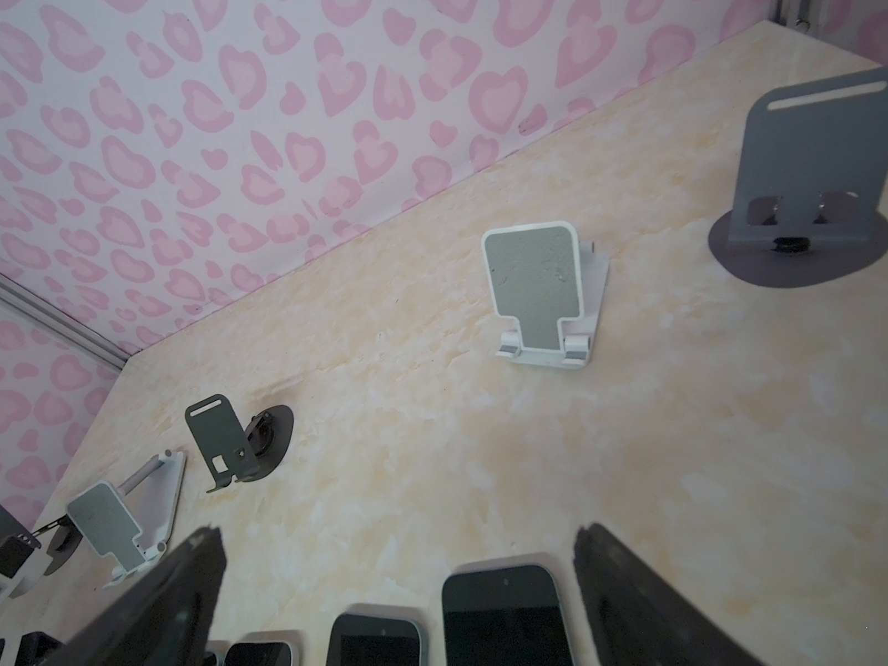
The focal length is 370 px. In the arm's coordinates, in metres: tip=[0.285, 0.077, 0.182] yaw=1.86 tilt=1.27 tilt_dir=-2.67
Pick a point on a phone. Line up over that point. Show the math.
Phone: pixel (504, 627)
Going straight down, the gripper lands at: (551, 629)
Offset right in the picture ≈ -0.025 m
Offset up in the picture ≈ 0.003 m
Picture right, in the arm's axes = (cos(yaw), sin(yaw)) = (cos(1.86), sin(1.86)) = (-0.285, 0.958)
Picture up, in the arm's axes = (-sin(yaw), cos(yaw)) = (-0.958, -0.285)
Move = offset right * picture right + offset up * picture up = -0.025 * (-0.285, 0.958) + 0.003 * (-0.958, -0.285) = (0.004, -0.025) m
Goal = tip + move = (0.285, 0.077) + (0.004, -0.025) = (0.289, 0.052) m
Distance to move = sqrt(0.004^2 + (-0.025)^2) = 0.025 m
Lined up already (within 0.02 m)? 0.025 >= 0.02, so no
